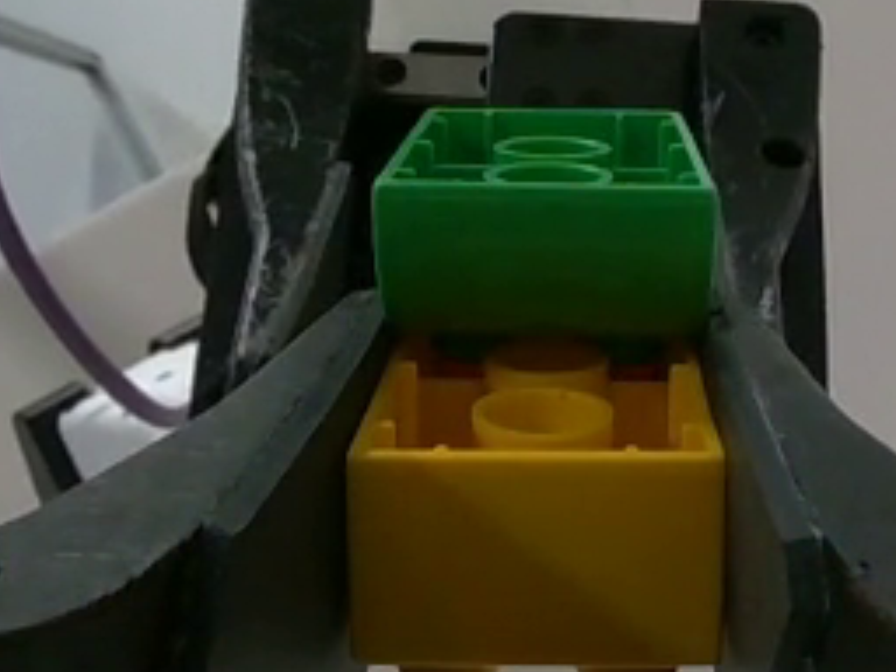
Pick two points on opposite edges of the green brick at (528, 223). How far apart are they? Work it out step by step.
Physical size ≈ 3.3 cm
Opposite edges: (372, 220), (718, 227)
Size in the image = √((718 - 372)² + (227 - 220)²) = 346 px
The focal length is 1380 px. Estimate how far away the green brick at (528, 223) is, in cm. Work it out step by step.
Depth = focal length · physical size / size in the image = 1380 · 3.3 / 346 = 13.2 cm
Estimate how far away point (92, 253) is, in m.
0.835
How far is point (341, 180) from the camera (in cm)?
21.1
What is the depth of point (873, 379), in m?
0.887
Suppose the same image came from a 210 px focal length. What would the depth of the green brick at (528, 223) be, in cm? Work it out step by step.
Depth = focal length · physical size / size in the image = 210 · 3.3 / 346 = 2.0 cm
